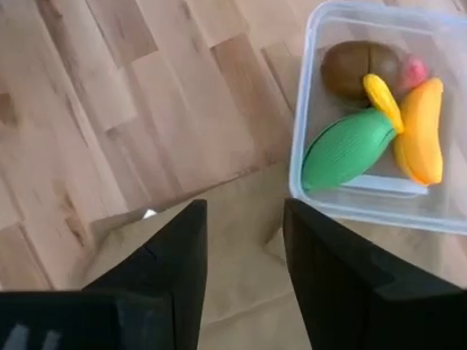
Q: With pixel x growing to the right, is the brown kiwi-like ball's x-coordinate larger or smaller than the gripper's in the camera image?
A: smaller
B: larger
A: B
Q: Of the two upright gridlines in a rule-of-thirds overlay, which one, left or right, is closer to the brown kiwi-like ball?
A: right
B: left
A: A
